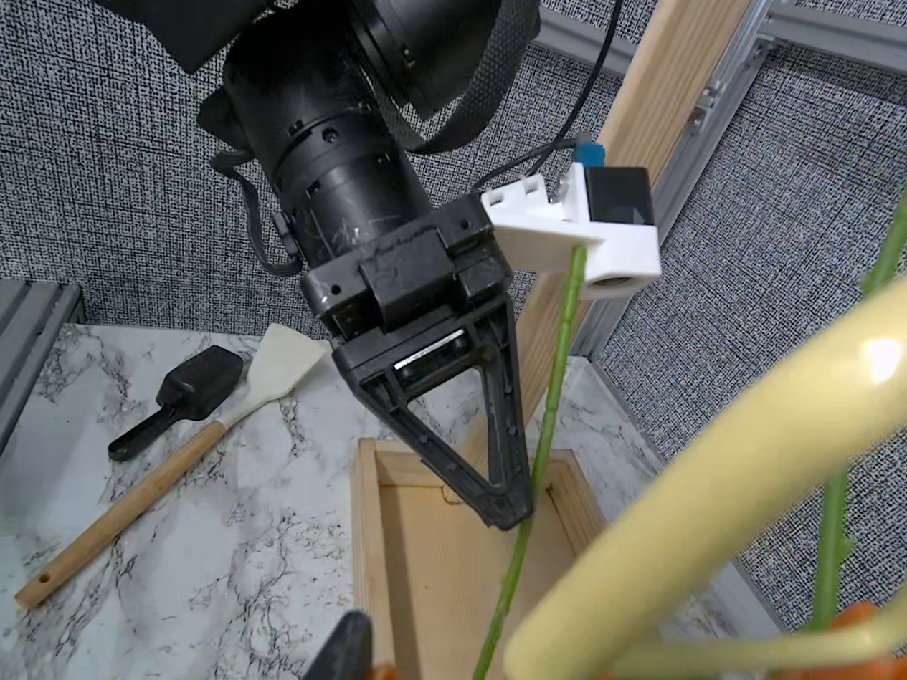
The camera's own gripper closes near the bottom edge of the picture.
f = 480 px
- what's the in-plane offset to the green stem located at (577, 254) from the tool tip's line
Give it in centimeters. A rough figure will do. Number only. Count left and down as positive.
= -4, -4
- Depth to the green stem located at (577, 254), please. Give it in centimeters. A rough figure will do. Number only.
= 19
